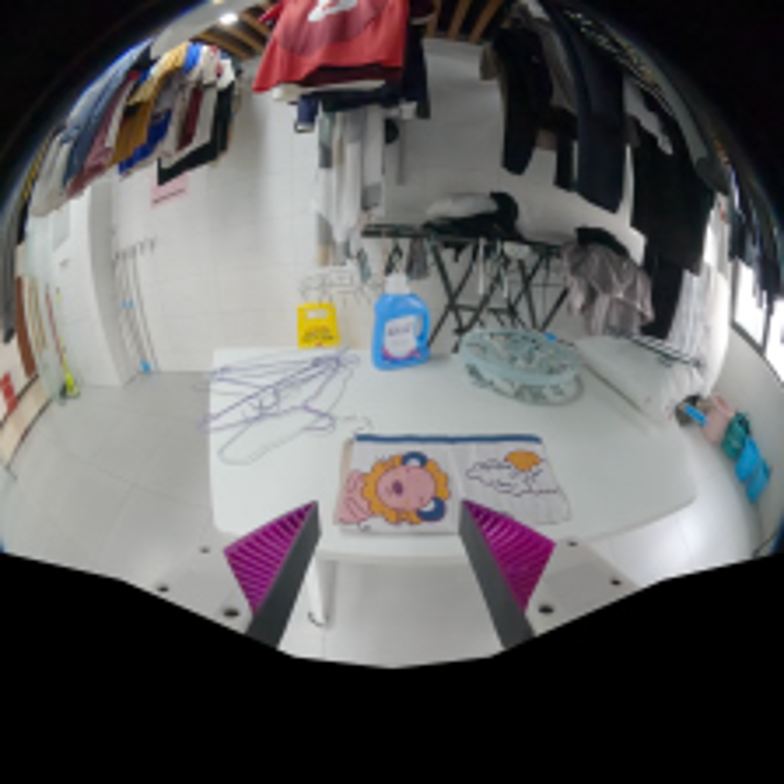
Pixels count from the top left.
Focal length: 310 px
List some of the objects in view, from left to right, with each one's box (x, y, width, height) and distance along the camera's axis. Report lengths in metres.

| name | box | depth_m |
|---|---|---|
| purple clothes hanger | [203, 350, 157, 116] | 0.677 |
| yellow box | [298, 301, 42, 49] | 1.684 |
| cartoon lion zipper pouch | [336, 434, 234, 98] | 0.441 |
| black folding rack | [364, 224, 203, 130] | 1.747 |
| blue detergent bottle | [371, 273, 59, 98] | 0.729 |
| white folded cloth | [427, 192, 70, 25] | 1.250 |
| light blue plastic basket | [458, 329, 123, 73] | 0.721 |

